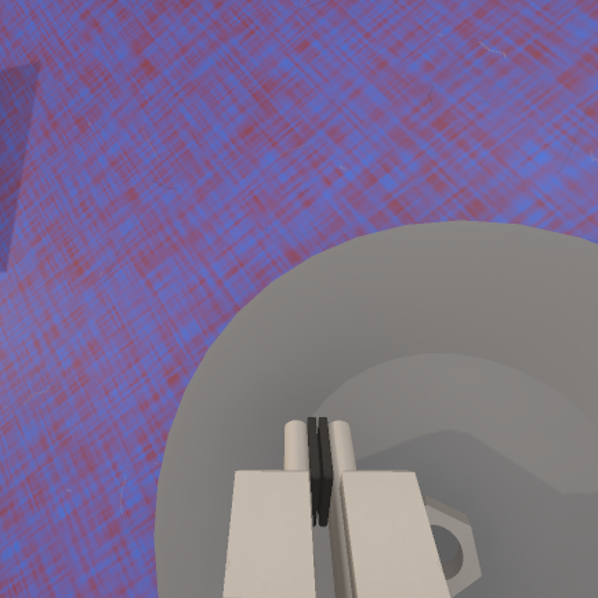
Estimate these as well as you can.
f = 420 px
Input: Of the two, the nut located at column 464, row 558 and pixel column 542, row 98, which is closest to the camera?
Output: the nut located at column 464, row 558
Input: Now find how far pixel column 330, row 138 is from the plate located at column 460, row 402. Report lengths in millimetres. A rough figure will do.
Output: approx. 100 mm
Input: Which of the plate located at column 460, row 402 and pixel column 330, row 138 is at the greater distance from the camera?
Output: pixel column 330, row 138
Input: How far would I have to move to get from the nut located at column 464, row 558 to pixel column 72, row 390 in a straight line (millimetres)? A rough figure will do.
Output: approx. 144 mm
